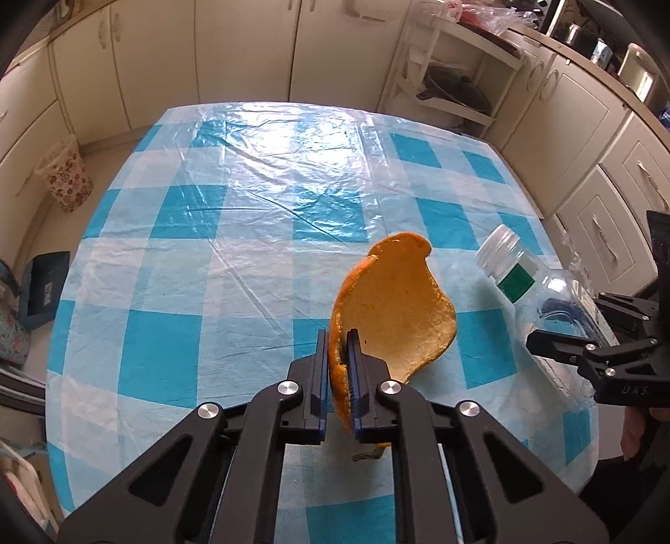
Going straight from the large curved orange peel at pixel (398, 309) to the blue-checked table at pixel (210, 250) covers 0.12 metres.
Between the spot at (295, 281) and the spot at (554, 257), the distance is 0.30 metres.
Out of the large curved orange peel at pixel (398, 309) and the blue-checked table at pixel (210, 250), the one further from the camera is the blue-checked table.
